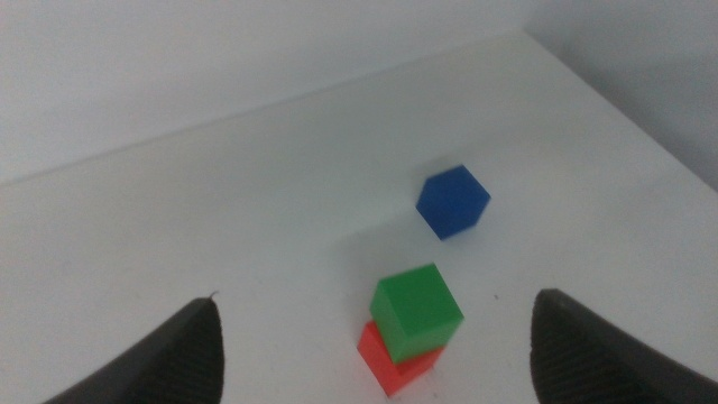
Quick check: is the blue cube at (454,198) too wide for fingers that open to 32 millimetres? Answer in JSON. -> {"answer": true}
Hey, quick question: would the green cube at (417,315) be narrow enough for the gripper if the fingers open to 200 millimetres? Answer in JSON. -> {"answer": true}
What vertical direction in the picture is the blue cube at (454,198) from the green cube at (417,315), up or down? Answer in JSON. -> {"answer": "up"}
